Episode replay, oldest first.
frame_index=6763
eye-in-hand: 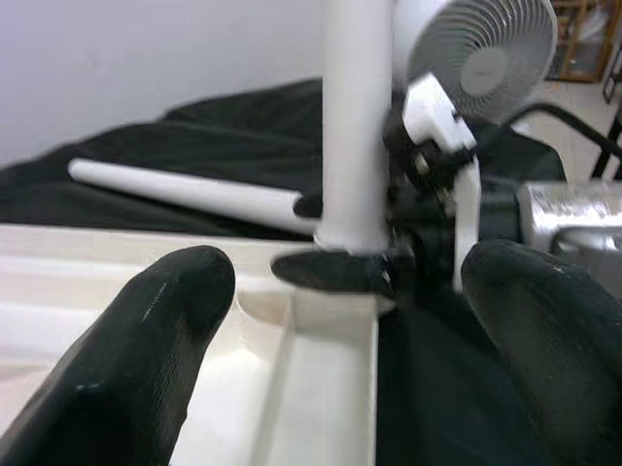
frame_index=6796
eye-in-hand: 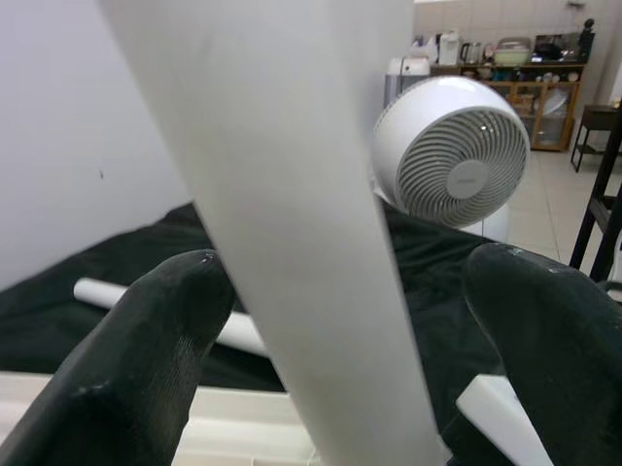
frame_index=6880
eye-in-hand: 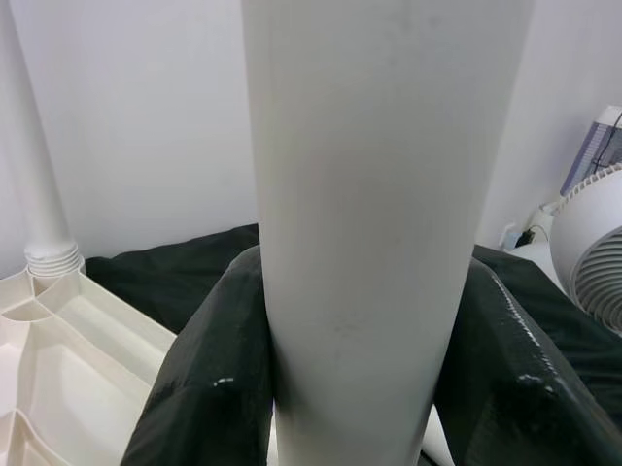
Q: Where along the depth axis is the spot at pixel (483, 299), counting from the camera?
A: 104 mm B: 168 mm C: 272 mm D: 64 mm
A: D
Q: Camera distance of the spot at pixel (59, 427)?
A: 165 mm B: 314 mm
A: B
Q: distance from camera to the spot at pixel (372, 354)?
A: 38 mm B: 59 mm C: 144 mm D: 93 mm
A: B
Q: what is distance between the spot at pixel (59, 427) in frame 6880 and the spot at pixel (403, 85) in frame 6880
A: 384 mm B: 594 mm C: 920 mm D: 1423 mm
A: A
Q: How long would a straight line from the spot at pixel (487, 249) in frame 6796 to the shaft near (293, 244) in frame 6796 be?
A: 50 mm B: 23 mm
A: A
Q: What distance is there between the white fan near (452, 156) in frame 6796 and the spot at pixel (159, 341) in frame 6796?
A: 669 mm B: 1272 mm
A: A
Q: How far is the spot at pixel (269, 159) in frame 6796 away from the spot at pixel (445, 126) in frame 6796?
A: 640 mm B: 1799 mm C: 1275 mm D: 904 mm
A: A
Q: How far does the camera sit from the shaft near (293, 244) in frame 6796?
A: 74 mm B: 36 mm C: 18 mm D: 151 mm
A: A
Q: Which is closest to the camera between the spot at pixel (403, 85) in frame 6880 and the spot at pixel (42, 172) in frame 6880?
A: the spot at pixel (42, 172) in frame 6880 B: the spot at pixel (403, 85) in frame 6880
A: B
